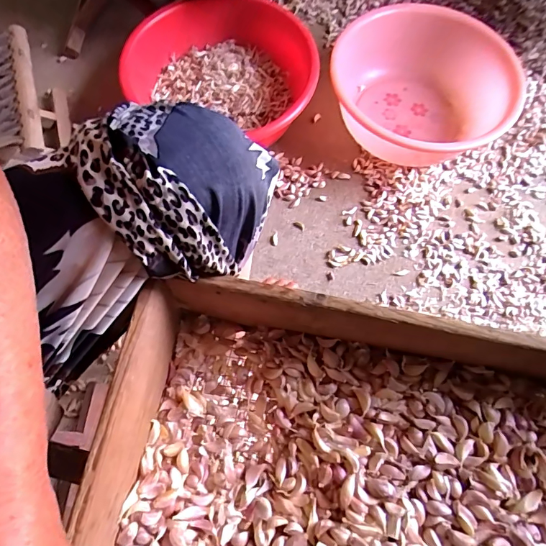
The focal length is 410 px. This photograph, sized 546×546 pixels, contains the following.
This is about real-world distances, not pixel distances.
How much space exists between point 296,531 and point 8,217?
0.318 metres

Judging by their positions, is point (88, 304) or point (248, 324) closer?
point (88, 304)

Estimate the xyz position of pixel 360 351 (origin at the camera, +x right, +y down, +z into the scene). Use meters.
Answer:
(0.081, 0.073, 0.385)

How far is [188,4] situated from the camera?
0.899 metres

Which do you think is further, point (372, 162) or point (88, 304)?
point (372, 162)

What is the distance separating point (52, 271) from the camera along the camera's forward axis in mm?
271

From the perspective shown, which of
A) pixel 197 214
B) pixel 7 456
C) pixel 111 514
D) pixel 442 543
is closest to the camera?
pixel 7 456

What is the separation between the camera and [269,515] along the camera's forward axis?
34.9cm

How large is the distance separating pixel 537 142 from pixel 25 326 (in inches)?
39.08

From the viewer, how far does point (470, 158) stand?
2.866 ft

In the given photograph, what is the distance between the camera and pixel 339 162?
2.855 feet

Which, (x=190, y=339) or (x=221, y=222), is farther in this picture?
(x=190, y=339)

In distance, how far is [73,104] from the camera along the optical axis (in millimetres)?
935

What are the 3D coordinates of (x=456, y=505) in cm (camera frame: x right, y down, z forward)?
(15.2, 19.3, 34.5)

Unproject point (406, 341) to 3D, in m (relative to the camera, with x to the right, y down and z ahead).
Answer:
(0.113, 0.058, 0.353)

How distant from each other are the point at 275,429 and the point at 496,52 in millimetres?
865

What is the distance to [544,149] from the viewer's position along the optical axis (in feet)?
2.867

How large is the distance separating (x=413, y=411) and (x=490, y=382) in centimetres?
7.5

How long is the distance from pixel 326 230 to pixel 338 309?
518mm

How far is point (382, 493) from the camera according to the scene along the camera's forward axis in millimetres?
341

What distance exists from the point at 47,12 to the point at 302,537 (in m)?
1.217

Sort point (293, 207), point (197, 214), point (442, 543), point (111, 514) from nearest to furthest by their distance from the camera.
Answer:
point (197, 214) → point (111, 514) → point (442, 543) → point (293, 207)

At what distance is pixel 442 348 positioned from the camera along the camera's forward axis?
35.4 cm
